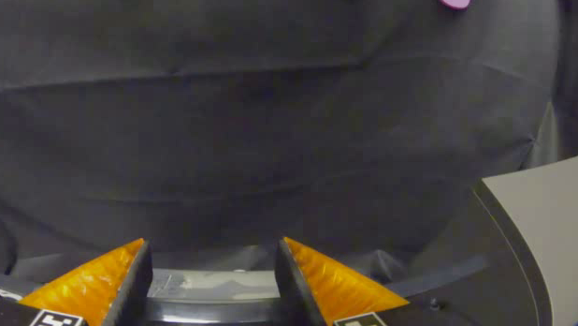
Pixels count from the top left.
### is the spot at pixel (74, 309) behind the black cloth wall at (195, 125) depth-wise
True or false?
False.

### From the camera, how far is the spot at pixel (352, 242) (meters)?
About 0.880 meters.

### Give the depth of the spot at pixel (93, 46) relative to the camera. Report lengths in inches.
About 12.5 inches.

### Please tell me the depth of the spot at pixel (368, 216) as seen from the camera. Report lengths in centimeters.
About 80.1 centimeters.

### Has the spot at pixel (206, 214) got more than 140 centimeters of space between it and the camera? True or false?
False.

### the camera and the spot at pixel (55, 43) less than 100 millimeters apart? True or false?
False.

